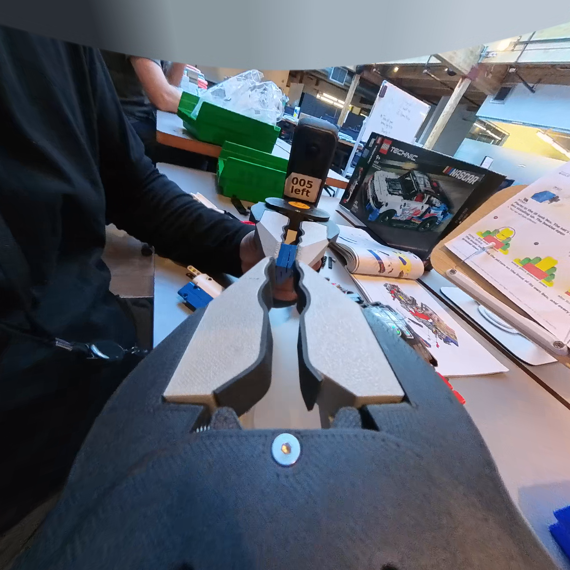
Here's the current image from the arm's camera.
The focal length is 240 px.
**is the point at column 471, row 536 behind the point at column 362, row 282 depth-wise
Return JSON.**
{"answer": false}

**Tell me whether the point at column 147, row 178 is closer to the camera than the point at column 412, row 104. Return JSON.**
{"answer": true}

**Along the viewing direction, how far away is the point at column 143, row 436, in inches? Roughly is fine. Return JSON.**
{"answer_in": 2}

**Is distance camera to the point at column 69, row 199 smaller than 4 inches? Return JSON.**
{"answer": false}

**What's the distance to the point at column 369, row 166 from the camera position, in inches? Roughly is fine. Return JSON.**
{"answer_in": 33}

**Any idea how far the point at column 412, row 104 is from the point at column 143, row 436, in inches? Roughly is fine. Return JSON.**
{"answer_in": 160}

